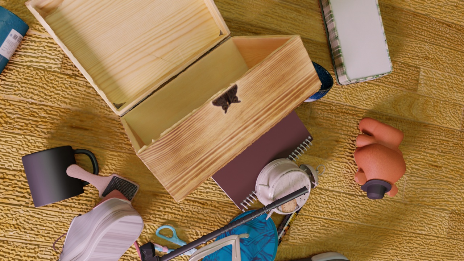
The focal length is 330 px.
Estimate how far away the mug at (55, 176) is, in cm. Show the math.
Edge pixels: (28, 183), (98, 163)
Actual span across the line of sight ≈ 12.7 cm
Span in pixels = √((98 - 28)² + (183 - 163)²) = 73 px
Depth = focal length · actual span / span in pixels = 330 · 12.7 / 73 = 57.4 cm
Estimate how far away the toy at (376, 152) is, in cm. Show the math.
Edge pixels: (364, 117), (364, 191)
Actual span across the line of sight ≈ 15.1 cm
Span in pixels = 191 - 117 = 74 px
Depth = focal length · actual span / span in pixels = 330 · 15.1 / 74 = 67.3 cm
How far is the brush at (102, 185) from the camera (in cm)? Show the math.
Edge pixels: (66, 171), (139, 189)
Actual span across the line of sight ≈ 13.2 cm
Span in pixels = √((139 - 66)² + (189 - 171)²) = 75 px
Depth = focal length · actual span / span in pixels = 330 · 13.2 / 75 = 58.1 cm
